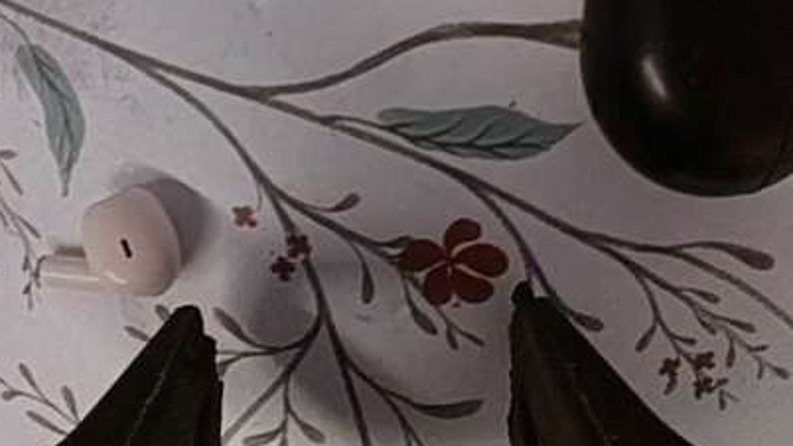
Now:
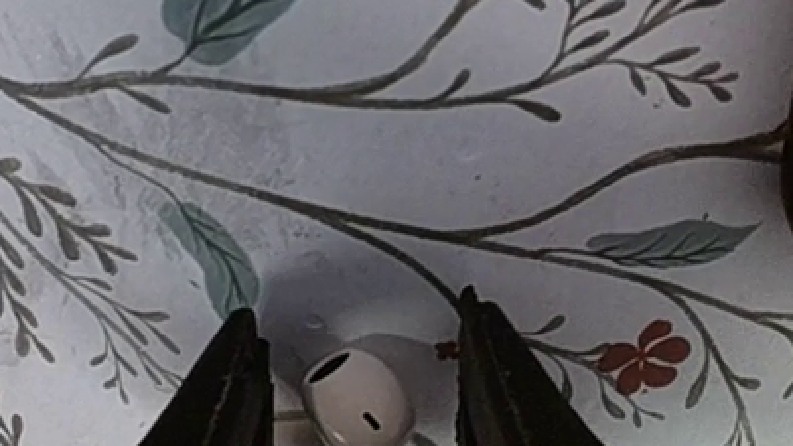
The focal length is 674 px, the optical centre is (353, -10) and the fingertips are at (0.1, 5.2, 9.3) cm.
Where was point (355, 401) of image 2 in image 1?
[120, 228]
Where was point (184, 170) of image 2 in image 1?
[36, 15]
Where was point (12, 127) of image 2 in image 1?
out of view
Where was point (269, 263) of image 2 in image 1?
[93, 105]
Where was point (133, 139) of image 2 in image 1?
out of view
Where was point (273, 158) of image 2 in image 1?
[101, 5]
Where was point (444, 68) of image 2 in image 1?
out of view
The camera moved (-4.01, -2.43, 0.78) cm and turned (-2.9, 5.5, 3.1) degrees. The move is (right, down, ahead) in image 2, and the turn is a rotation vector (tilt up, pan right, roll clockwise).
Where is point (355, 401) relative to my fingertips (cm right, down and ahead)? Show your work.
Match in image 1: (120, 228)
Lens distortion: large, but it mostly cancels out here
Without the rotation = (120, 228) rotated by (2.9, -5.5, -3.1) degrees = (62, 213)
Shift in x = 62 − 355 = -293 px
Pixels from centre = 62 − 353 = -291 px
Depth = (focal length × move right − pixels from centre × move ahead) ÷ shift = (674 × (-4.01) − (-291) × 0.78) ÷ (-293) = (-2702.74 − (-226.98)) ÷ (-293) = -2475.76 ÷ (-293) = 8.4 cm
Right of the camera ≈ 0.0 cm
Down from the camera ≈ 5.9 cm
From the fingertips = (right, down, depth) − fingertips = (0.0, 5.9, 8.4) − (0.1, 5.2, 9.3) = (-0.1, 0.7, -0.9) cm
Would closing now pinch that exact spot? yes
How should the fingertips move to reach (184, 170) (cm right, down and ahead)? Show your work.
Match in image 1: (36, 15)
Lens distortion: too large to triangulate
Depth ≈ 9.5 cm
Right of the camera ≈ -2.5 cm
Down from the camera ≈ 2.7 cm
From the fingertips = (right, down, depth) − fingertips = (-2.5, 2.7, 9.5) − (0.1, 5.2, 9.3) = (-2.6, -2.5, 0.2) cm
Would closing now pinch that exact spot? no
